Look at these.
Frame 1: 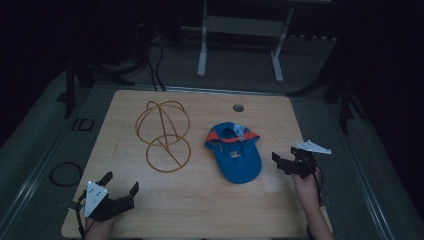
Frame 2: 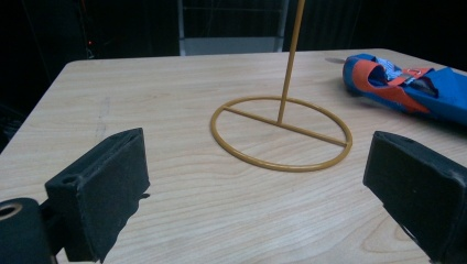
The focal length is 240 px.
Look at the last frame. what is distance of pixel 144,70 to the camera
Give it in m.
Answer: approximately 0.431 m
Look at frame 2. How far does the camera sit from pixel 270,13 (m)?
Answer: approximately 1.961 m
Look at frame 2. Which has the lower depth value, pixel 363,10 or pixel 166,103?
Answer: pixel 166,103
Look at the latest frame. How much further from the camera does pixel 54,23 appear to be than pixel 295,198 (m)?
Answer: approximately 0.864 m
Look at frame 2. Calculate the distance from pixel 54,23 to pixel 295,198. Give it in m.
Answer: approximately 1.323 m
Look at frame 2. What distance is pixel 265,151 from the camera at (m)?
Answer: approximately 0.240 m
